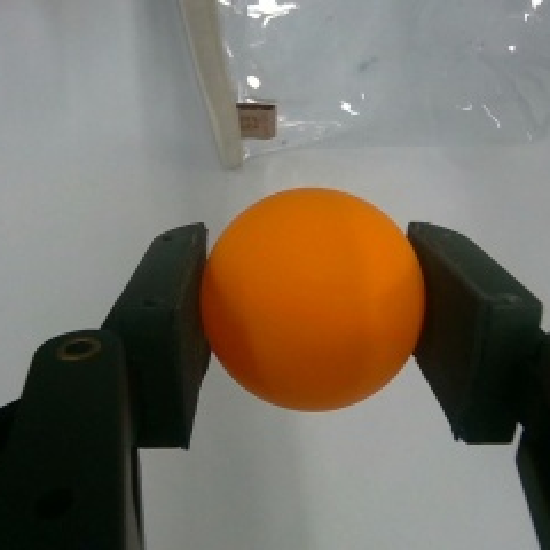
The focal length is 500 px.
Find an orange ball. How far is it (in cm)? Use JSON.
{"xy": [310, 280], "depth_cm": 8.9}
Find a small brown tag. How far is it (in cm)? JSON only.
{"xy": [257, 113], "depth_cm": 22.1}
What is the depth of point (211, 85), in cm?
19.6
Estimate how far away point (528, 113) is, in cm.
26.6
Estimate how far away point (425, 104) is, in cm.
27.1
